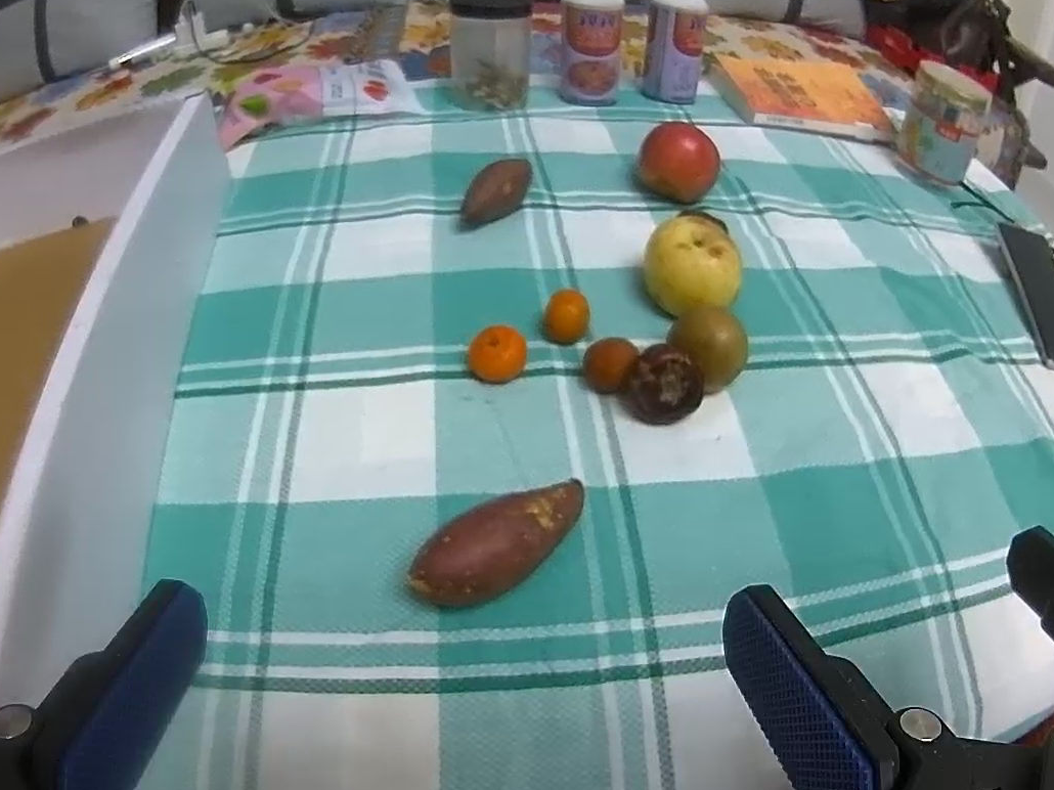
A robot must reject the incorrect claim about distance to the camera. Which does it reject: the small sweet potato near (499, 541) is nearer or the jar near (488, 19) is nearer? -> the jar is nearer
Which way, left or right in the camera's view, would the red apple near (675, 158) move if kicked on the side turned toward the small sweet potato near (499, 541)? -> right
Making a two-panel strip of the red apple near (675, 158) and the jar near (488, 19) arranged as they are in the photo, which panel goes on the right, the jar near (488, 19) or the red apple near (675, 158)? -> the red apple
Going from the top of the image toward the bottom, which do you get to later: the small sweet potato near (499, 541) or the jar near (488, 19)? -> the small sweet potato
